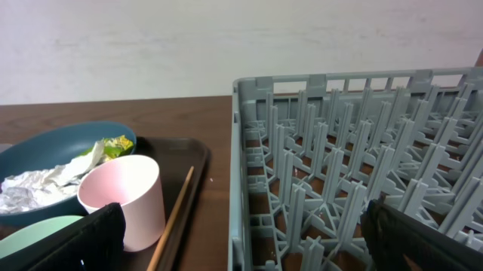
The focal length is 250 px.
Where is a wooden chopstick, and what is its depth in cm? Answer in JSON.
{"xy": [163, 238], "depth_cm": 27.1}
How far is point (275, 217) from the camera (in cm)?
28.4
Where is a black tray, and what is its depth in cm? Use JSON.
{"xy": [178, 153], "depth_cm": 41.5}
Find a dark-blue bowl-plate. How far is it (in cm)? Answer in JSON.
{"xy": [47, 150], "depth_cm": 39.2}
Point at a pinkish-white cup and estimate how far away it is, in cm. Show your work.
Position in the image: (123, 181)
Endpoints: (101, 165), (163, 230)
Size in the image = √((163 - 101)² + (230 - 165)²) = 90 px
Physical size ≈ 9.7 cm
Distance from the camera = focal length · physical size / size in the image = 250 · 9.7 / 90 = 26.9 cm
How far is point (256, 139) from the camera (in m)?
0.435
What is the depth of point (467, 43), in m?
0.555
